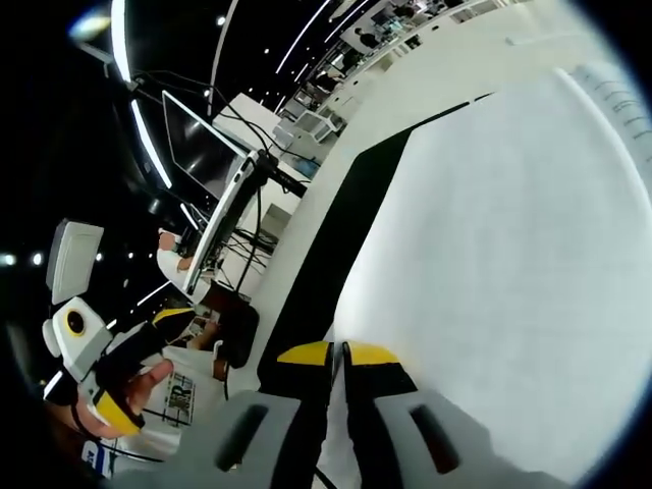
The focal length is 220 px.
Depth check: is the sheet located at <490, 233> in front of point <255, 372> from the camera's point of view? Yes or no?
yes

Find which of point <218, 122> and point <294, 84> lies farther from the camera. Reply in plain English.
Farther: point <294, 84>

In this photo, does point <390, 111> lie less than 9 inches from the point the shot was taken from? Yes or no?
no

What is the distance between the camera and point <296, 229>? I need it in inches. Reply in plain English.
I'd estimate 13.4 inches.

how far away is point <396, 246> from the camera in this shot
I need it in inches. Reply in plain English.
Around 5.4 inches.

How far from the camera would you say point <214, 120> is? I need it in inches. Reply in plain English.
About 127.8 inches from the camera.

